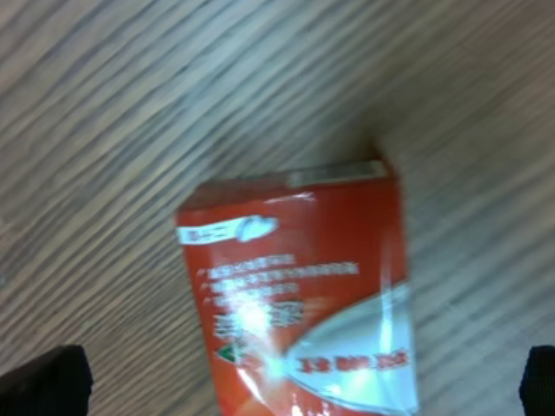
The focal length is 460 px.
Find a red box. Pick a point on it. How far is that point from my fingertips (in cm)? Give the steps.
Where the fingertips would meet: at (298, 372), depth ≈ 9.5 cm
Red box: at (292, 235), depth ≈ 14.2 cm
Ahead = object depth - fingertip depth = 14.2 - 9.5 = 4.7 cm
Right of the fingertips ≈ -0.2 cm
Down from the fingertips ≈ -2.5 cm
Distance = √(ahead² + right² + down²) = √(4.7² + (-0.2)² + (-2.5)²) = 5.3 cm
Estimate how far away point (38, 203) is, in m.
0.174
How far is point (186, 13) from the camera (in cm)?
15.4
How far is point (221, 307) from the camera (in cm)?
14.7
